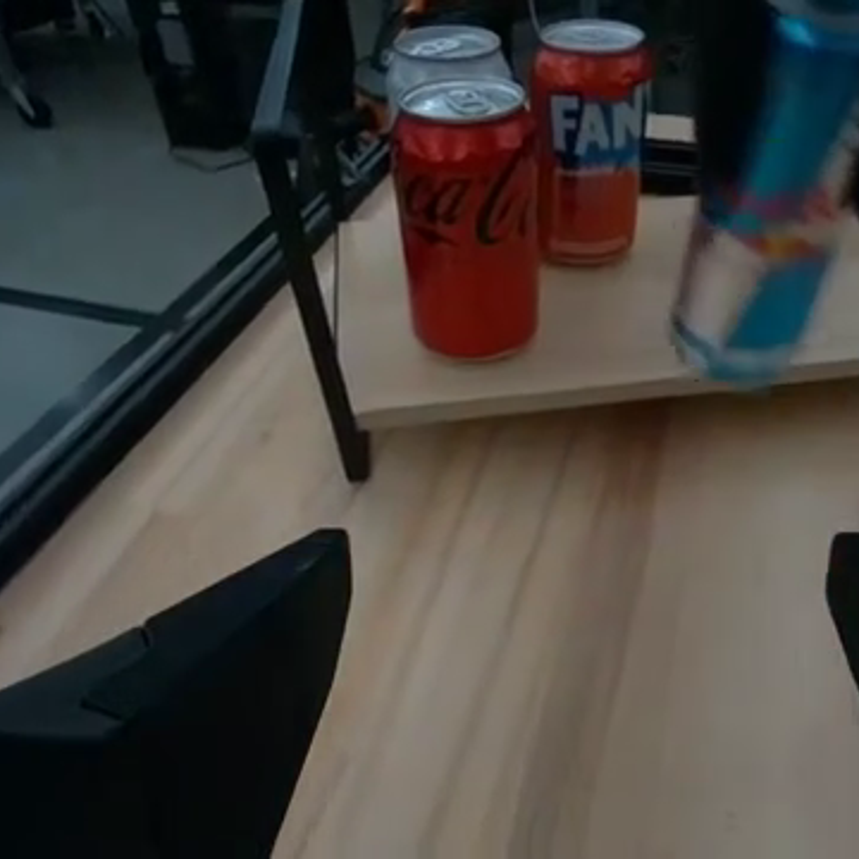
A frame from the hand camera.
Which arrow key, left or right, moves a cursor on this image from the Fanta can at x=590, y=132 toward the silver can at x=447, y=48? left
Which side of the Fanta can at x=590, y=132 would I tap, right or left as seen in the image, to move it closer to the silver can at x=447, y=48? right
